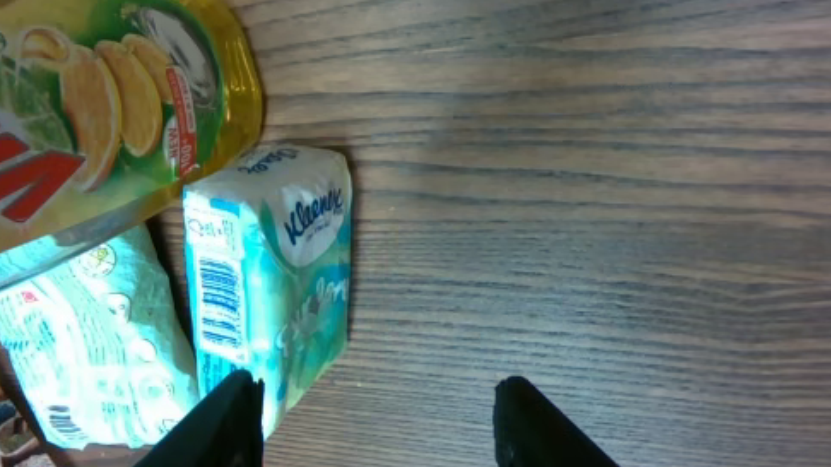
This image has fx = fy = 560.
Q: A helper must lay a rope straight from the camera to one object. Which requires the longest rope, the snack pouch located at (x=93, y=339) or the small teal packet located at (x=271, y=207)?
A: the snack pouch
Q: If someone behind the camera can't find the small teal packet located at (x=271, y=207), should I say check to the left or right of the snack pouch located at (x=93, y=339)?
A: right
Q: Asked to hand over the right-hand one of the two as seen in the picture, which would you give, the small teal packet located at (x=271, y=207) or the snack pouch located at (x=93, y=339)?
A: the small teal packet
